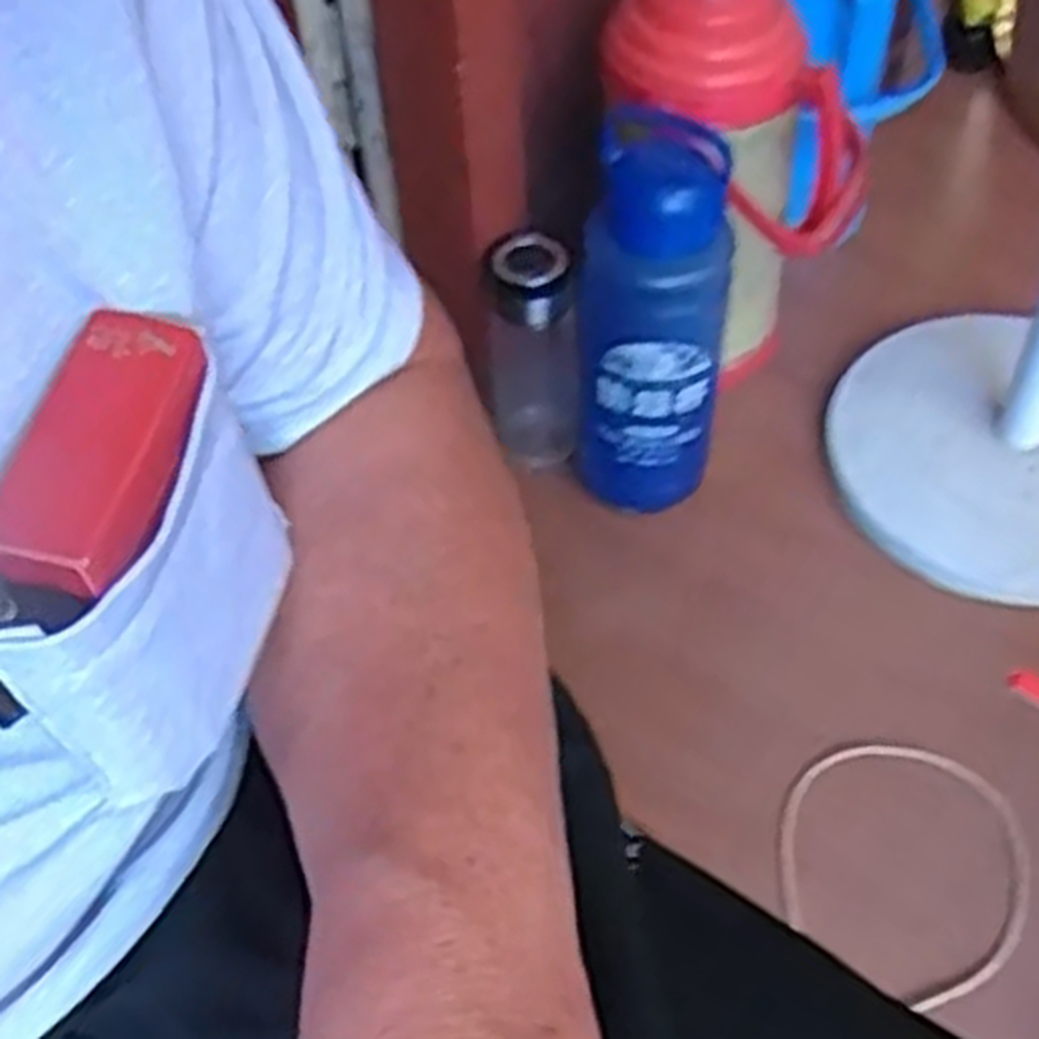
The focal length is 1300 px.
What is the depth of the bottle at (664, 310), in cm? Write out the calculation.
Edges: (671, 116), (629, 511)
Actual size ~ 28.6 cm
Size in the image = sqrt((671 - 629)**2 + (511 - 116)**2) = 397 px
Depth = focal length * actual size / size in the image = 1300 * 28.6 / 397 = 93.7 cm
